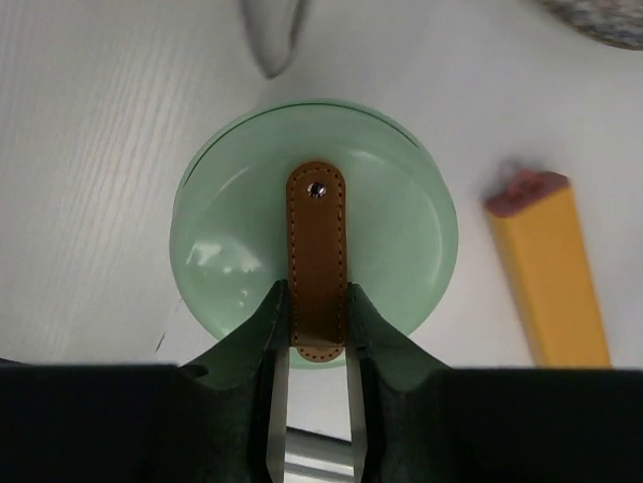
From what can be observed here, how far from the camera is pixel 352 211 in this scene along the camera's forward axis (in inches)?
5.85

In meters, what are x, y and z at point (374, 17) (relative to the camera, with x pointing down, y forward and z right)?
(-0.119, 0.220, 0.028)

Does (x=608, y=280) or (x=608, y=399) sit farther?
(x=608, y=280)

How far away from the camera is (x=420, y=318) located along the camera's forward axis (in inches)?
6.73

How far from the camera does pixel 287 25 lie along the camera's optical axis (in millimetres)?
215

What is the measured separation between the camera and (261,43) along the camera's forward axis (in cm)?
21.6

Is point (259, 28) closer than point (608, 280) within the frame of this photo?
Yes

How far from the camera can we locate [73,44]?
20.3cm

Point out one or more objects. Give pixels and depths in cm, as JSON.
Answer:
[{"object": "lid", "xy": [396, 246], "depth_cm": 15.6}]

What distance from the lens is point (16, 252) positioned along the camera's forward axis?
0.773 feet

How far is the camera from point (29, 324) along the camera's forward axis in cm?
25.2

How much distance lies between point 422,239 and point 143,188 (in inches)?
6.28

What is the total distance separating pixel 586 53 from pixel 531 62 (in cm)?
3.6

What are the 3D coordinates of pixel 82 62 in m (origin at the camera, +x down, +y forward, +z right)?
(-0.089, 0.207, -0.119)

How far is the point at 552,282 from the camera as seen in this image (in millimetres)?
273

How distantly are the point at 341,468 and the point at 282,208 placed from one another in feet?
0.912

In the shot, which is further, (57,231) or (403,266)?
(57,231)

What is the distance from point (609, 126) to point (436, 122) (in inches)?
4.72
